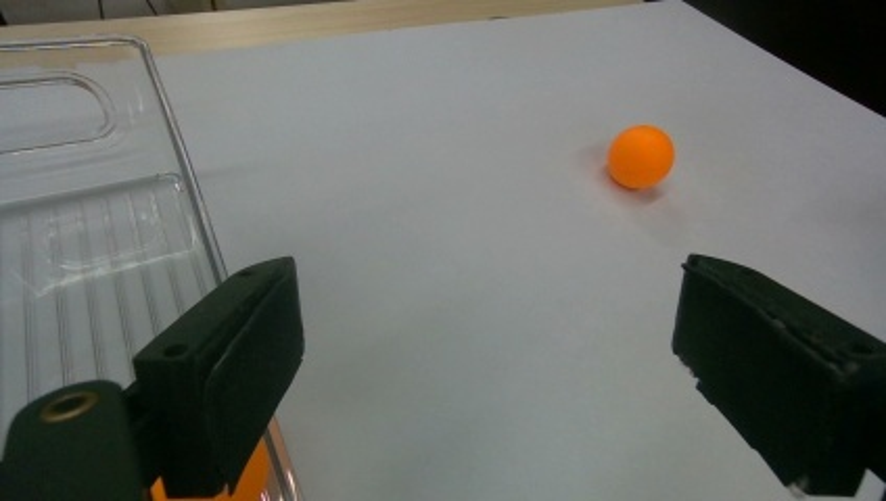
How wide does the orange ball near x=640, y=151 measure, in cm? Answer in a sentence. The breadth of the orange ball near x=640, y=151 is about 3.7 centimetres.
